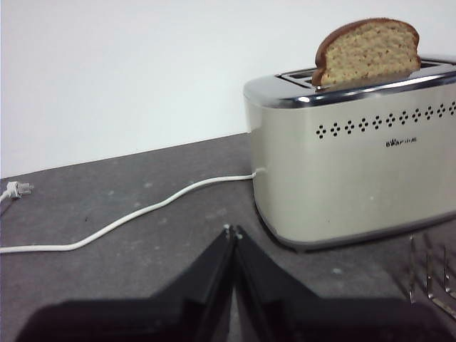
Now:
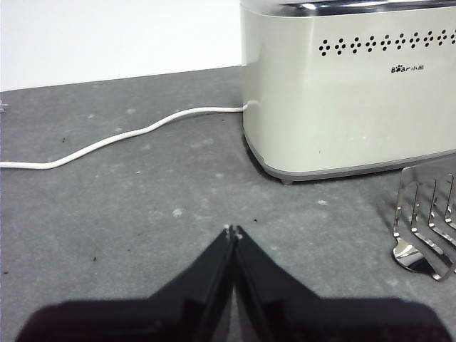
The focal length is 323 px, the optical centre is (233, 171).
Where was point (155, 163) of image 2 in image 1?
[173, 238]
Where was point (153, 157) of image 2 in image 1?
[170, 232]
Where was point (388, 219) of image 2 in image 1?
[404, 285]
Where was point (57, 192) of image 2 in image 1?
[81, 274]
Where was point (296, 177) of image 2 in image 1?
[309, 245]
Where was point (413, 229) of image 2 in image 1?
[430, 295]
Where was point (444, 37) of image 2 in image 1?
[431, 112]
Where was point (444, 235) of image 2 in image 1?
out of view
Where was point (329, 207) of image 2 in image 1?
[344, 276]
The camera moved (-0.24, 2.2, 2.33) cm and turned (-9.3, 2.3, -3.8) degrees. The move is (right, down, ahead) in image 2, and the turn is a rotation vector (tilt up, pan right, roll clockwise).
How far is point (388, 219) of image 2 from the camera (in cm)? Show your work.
In image 1: (404, 285)
Lens distortion: small
Corrected for the turn = (404, 285) rotated by (9.3, -2.3, 3.8) degrees = (375, 237)
Parallax in y = 237 - 219 = 18 px
Pixels from centre = 237 - 171 = 66 px
Depth = (focal length × move down - pixels from centre × move ahead) / parallax = (323 × 2.2 - 66 × 2.33) / 18 = (710.6 - 153.78) / 18 = 556.82 / 18 = 30.9 cm
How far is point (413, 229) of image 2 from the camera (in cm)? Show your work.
In image 1: (430, 295)
Lens distortion: small
Corrected for the turn = (430, 295) rotated by (9.3, -2.3, 3.8) degrees = (397, 247)
Parallax in y = 247 - 229 = 18 px
Pixels from centre = 247 - 171 = 76 px
Depth = (focal length × move down - pixels from centre × move ahead) / parallax = (323 × 2.2 - 76 × 2.33) / 18 = (710.6 - 177.08) / 18 = 533.52 / 18 = 29.6 cm
